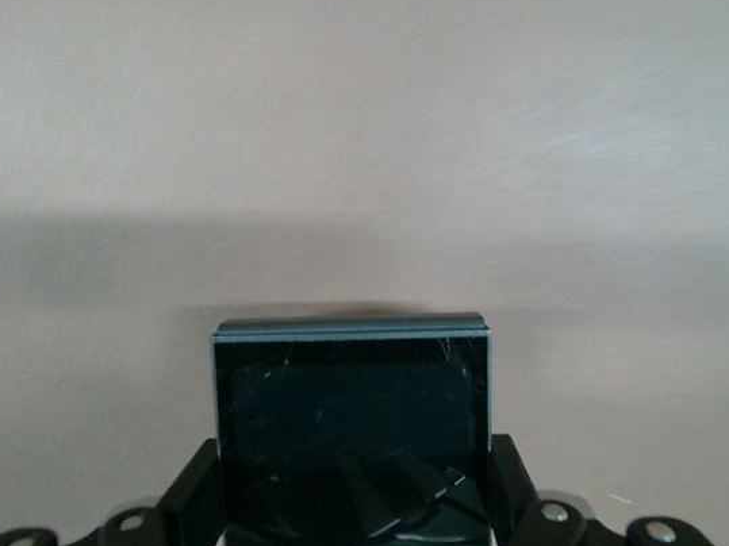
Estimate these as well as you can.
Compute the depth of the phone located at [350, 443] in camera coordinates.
roughly 5.5 inches
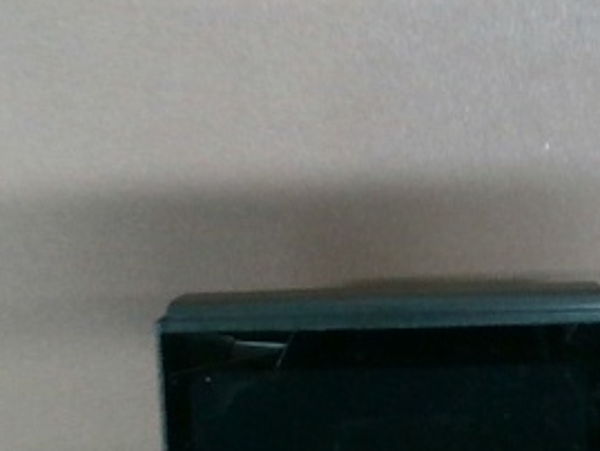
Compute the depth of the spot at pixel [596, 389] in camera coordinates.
roughly 5.1 inches
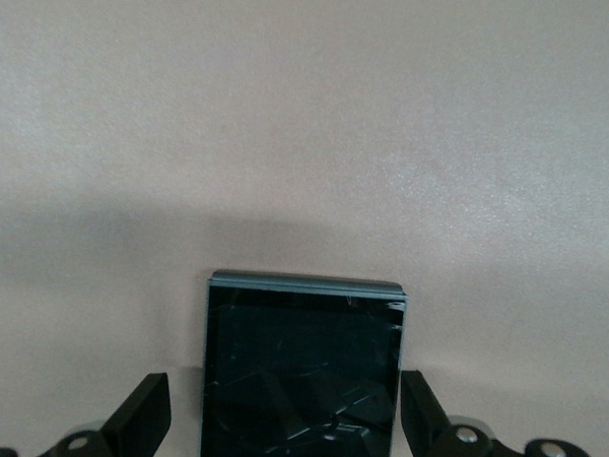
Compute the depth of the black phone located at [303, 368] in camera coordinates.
roughly 5.5 inches
